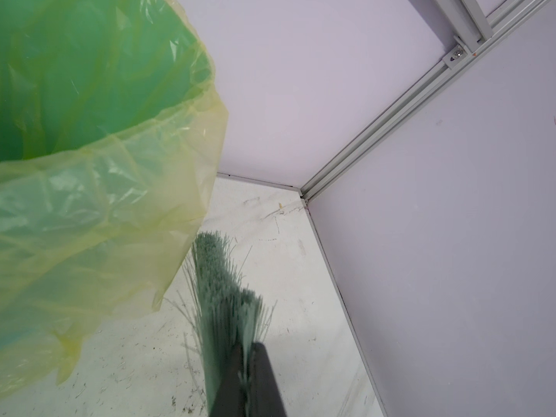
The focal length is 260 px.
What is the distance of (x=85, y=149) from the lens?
0.07 metres

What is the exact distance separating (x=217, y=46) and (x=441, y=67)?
382 mm

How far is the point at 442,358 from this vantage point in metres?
0.47

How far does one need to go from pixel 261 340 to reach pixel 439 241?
0.34 metres

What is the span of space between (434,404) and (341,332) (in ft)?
0.58

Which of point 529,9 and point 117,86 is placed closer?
point 117,86

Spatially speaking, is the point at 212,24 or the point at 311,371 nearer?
the point at 212,24

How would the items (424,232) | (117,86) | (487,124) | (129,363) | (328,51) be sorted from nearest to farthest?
(117,86) < (129,363) < (328,51) < (487,124) < (424,232)

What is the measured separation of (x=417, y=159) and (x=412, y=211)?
0.302ft

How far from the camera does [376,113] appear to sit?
21.46 inches

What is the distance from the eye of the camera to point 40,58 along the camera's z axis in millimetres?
190

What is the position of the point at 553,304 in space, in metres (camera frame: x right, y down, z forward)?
(0.358, 0.118, 0.384)

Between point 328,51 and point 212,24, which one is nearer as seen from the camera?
point 212,24

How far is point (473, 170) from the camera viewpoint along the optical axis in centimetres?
45.8

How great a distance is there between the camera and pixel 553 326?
382 mm

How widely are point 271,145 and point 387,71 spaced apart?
0.743 ft

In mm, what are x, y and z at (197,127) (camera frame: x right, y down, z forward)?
(-38, -35, 118)

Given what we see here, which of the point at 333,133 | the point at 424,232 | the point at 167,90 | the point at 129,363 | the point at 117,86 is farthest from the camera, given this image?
the point at 333,133

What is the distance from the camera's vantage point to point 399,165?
1.779 ft

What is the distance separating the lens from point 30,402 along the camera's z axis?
20.0 cm

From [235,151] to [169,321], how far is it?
30.4cm

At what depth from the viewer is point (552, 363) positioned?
380mm

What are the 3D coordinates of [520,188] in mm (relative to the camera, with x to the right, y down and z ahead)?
(345, -26, 417)
